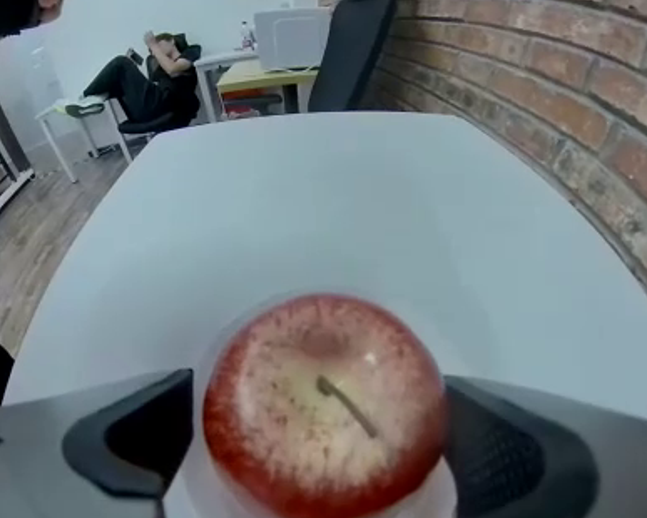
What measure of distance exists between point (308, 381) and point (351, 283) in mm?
122

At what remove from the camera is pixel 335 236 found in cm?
21.3

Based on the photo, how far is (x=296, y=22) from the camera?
77.4cm

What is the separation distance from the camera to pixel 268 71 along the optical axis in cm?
91.8

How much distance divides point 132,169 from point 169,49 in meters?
2.04

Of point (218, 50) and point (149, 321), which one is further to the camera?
point (218, 50)

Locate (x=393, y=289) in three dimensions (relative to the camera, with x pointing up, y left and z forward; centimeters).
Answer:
(-2.2, -5.1, 17.8)

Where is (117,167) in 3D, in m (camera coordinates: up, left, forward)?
(0.847, 1.913, 1.882)

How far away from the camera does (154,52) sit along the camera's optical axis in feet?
4.47

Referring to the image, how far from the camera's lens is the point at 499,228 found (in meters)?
0.23

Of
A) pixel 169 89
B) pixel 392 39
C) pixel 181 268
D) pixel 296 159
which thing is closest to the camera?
pixel 181 268

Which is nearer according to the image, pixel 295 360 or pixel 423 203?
pixel 295 360

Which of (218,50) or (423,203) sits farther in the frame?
(218,50)

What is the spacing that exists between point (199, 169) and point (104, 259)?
160 mm

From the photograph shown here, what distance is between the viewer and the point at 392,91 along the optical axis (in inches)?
28.83

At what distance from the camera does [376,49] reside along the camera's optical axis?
19.58 inches

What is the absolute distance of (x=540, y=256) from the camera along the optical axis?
20.0 cm

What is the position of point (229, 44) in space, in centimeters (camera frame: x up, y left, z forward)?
(186.5, 80.8, 171.2)

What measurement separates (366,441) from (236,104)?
119.5 centimetres

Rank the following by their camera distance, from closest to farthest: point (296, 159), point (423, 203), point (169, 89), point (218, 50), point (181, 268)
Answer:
1. point (181, 268)
2. point (423, 203)
3. point (296, 159)
4. point (169, 89)
5. point (218, 50)

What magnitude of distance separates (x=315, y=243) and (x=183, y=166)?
232mm

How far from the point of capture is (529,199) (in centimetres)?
26.2

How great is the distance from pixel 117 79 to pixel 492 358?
7.316 ft
